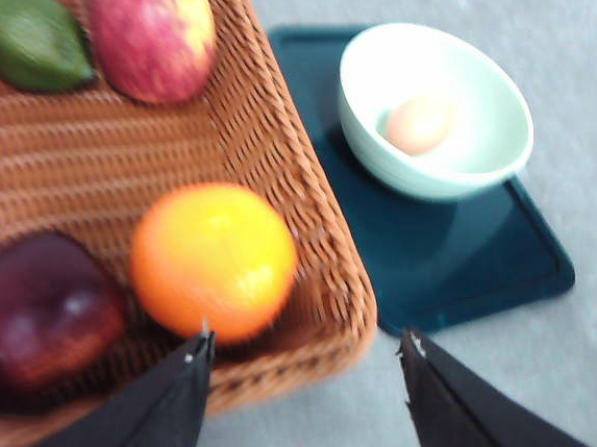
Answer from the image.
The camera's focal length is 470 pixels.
Can you tell how far the red apple seen at (153, 38) is from the camera? (Unit: centimetres)
=> Approx. 26.6 centimetres
Can you tell how far the green fruit seen at (23, 38) is from the camera? (Unit: centimetres)
=> Approx. 26.3 centimetres
Can you tell how far the dark plum seen at (33, 314) is from the camera? (Unit: centimetres)
=> Approx. 17.9 centimetres
Can you tell how far point (24, 281) is from the camera? (Unit: centimetres)
=> Approx. 18.3 centimetres
